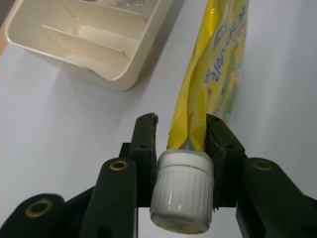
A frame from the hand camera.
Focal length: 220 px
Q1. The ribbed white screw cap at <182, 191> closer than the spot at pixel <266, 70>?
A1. Yes.

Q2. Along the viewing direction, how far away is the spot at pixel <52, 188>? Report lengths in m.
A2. The camera is 0.278 meters from the spot at pixel <52, 188>.

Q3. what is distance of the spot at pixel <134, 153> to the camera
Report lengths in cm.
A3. I'd say 7.8 centimeters.

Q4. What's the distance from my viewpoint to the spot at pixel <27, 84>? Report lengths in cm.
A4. I'd estimate 32.7 centimeters.

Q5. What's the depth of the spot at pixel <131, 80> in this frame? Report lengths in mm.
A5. Looks like 268 millimeters.

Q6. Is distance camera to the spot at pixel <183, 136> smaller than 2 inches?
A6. No.

